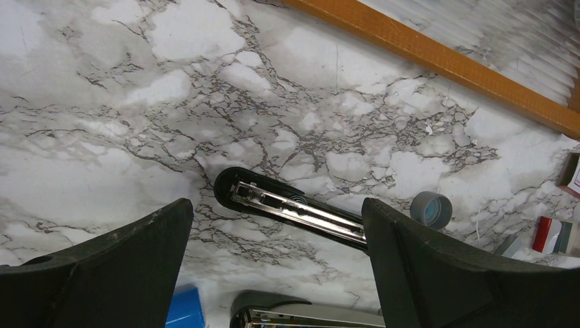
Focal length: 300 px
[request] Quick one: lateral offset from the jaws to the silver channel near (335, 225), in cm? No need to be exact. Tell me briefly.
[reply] Probably 4 cm to the right.
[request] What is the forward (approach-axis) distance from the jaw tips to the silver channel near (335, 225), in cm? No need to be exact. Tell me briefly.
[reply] Something like 2 cm.
